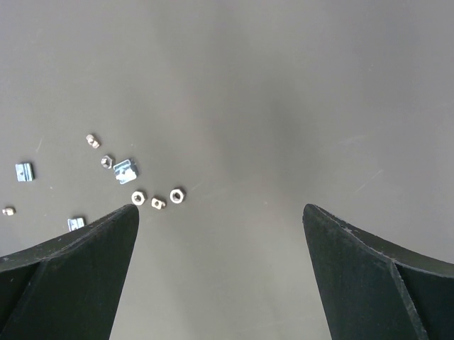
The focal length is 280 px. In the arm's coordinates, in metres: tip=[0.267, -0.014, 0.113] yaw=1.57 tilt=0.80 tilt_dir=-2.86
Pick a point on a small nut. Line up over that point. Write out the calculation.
Small nut: at (137, 197)
Going straight down, the gripper lands at: (252, 182)
Error right in the picture: about -0.115 m
Error up in the picture: about -0.021 m
Picture right, in the arm's axes = (cos(yaw), sin(yaw)) = (cos(1.57), sin(1.57)) = (0.001, 1.000)
Picture up, in the arm's axes = (-sin(yaw), cos(yaw)) = (-1.000, 0.001)
Move = error right * picture right + error up * picture up = -0.115 * (0.001, 1.000) + (-0.021) * (-1.000, 0.001) = (0.021, -0.115) m
New position = tip + move = (0.267, -0.014) + (0.021, -0.115) = (0.288, -0.129) m
Length of the move = sqrt(0.021^2 + (-0.115)^2) = 0.117 m
Lined up to begin with (within 0.02 m)? 0.117 >= 0.02, so no
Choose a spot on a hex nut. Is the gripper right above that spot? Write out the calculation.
Hex nut: at (158, 203)
Going straight down, the gripper lands at: (252, 182)
Error right in the picture: about -0.092 m
Error up in the picture: about -0.025 m
Picture right, in the arm's axes = (cos(yaw), sin(yaw)) = (cos(1.57), sin(1.57)) = (0.001, 1.000)
Picture up, in the arm's axes = (-sin(yaw), cos(yaw)) = (-1.000, 0.001)
Move = error right * picture right + error up * picture up = -0.092 * (0.001, 1.000) + (-0.025) * (-1.000, 0.001) = (0.025, -0.092) m
New position = tip + move = (0.267, -0.014) + (0.025, -0.092) = (0.292, -0.106) m
Length of the move = sqrt(0.025^2 + (-0.092)^2) = 0.095 m
Lined up (within 0.02 m)? 0.095 >= 0.02, so no
